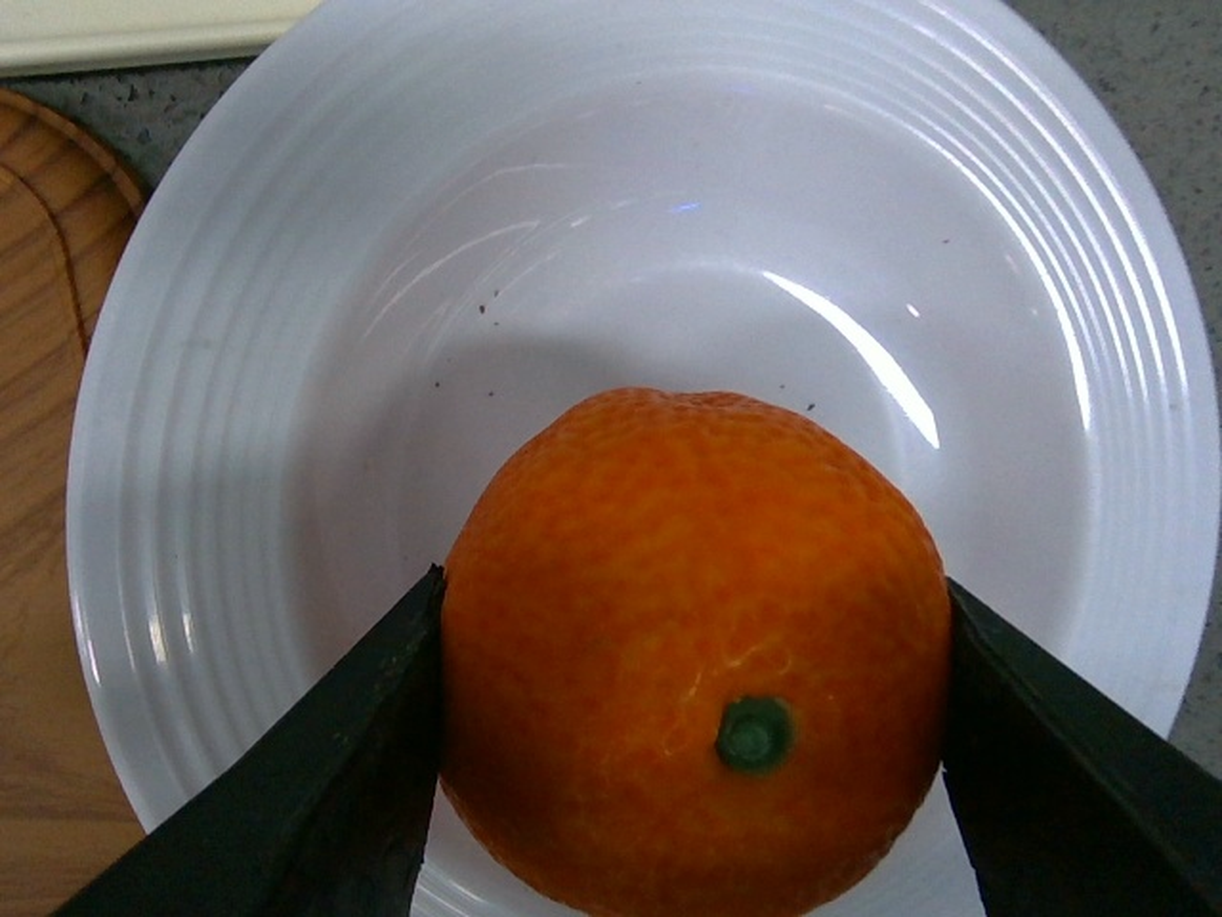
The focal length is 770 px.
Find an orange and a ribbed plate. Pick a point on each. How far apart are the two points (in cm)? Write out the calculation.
Orange: at (697, 648), depth ≈ 7.6 cm
Ribbed plate: at (251, 287), depth ≈ 11.5 cm
Offset in the image plane ≈ 7.8 cm
Depth offset = 11.5 - 7.6 = 3.9 cm
Total distance = √(offset in the image plane² + depth offset²) = √(7.8² + 3.9²) = 8.7 cm
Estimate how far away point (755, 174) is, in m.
0.150
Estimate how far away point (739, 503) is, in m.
0.081
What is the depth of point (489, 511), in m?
0.092
